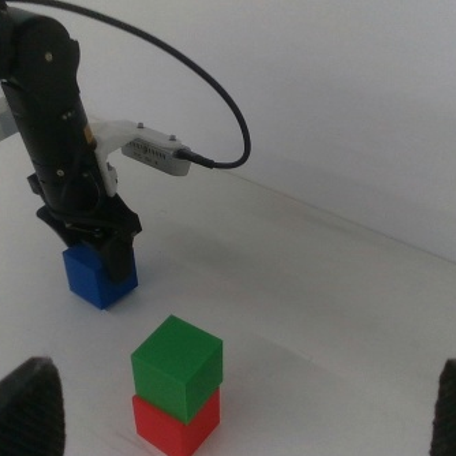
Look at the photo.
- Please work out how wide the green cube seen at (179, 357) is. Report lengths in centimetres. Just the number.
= 6.8
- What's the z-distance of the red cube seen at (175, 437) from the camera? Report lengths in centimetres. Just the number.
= 48.2
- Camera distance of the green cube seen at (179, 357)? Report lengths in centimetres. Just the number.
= 44.9
